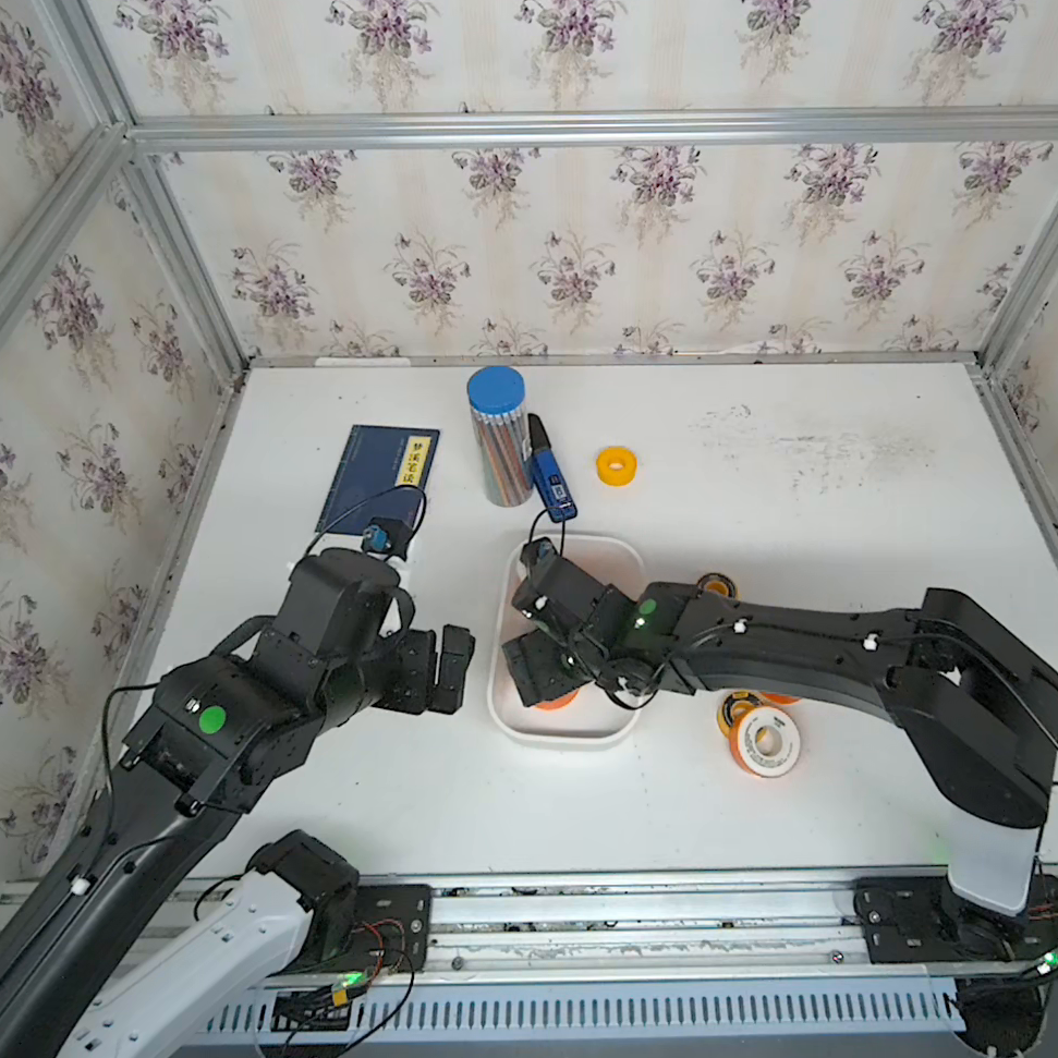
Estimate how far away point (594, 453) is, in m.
1.113
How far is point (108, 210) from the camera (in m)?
0.971
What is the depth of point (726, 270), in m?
1.173
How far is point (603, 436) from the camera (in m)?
1.135
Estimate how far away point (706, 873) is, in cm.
78.1
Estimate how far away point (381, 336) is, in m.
1.243
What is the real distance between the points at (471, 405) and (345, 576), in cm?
43.4
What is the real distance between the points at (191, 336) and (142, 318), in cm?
12.6
